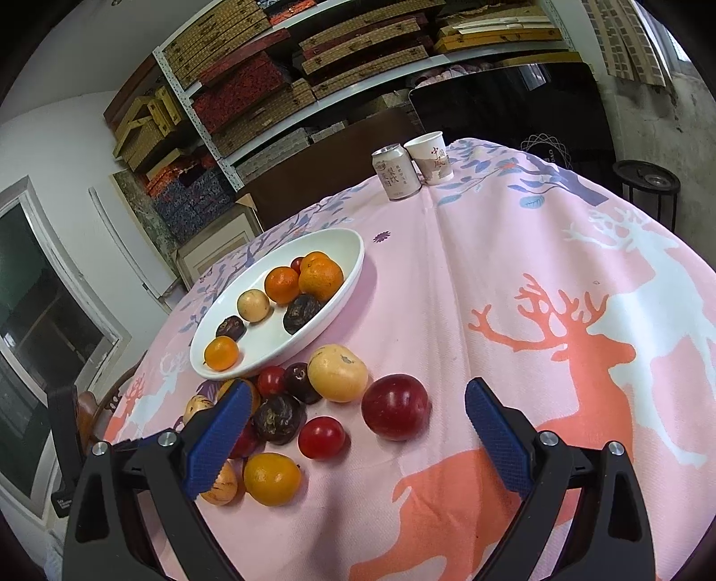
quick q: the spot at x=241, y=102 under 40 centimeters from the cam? No
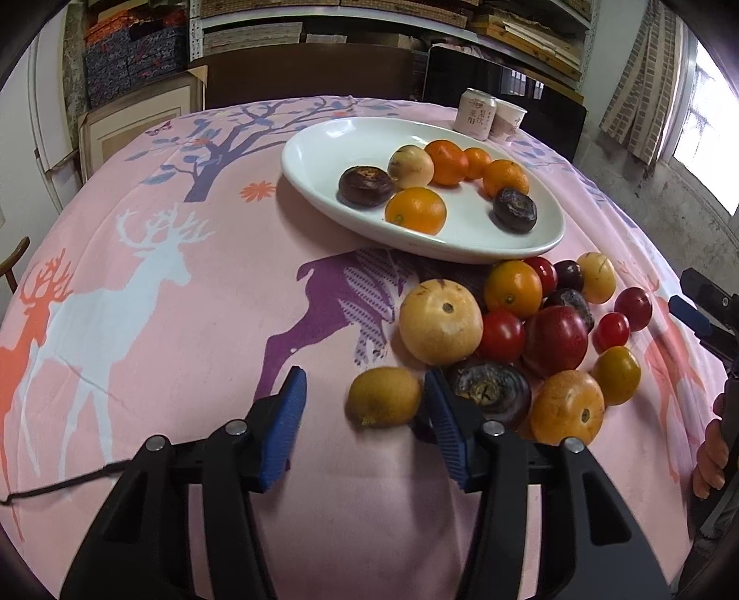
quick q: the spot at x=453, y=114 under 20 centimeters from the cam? No
